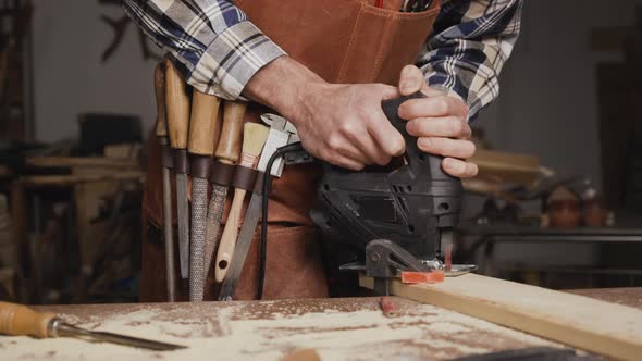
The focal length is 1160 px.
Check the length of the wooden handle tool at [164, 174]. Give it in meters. I'd put the wooden handle tool at [164, 174] at 0.28m.
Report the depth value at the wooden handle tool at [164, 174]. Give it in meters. 1.36m or so.
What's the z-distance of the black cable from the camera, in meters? I'd say 1.31m.
